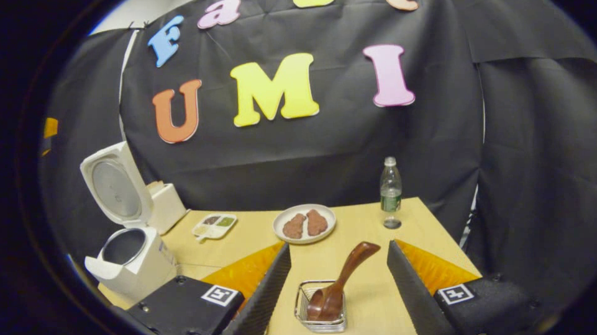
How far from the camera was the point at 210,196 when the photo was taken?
84.9cm

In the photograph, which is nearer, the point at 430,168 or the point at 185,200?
the point at 430,168

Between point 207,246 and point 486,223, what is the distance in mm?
1167

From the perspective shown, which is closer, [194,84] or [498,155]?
[498,155]

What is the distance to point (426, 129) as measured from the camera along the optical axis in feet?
2.209

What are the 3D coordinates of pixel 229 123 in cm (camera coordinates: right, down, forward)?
(-29.4, -20.2, 78.3)

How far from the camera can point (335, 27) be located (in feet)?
2.122

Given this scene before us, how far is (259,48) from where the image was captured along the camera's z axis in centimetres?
70.7

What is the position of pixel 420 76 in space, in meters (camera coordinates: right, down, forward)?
(0.475, -0.430, 0.622)

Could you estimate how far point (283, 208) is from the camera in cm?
82.6

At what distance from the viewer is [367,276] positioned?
13.74 inches

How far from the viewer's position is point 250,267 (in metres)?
0.107

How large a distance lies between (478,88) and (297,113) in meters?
0.825

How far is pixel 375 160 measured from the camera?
732 mm

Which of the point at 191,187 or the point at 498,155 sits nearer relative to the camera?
the point at 498,155

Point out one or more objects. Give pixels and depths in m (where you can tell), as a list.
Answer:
- small divided condiment tray (214, 225): 0.656 m
- wire mesh chopstick holder (320, 308)
- clear plastic bottle (391, 193)

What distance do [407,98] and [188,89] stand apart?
956 mm

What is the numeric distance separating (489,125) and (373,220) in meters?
0.703
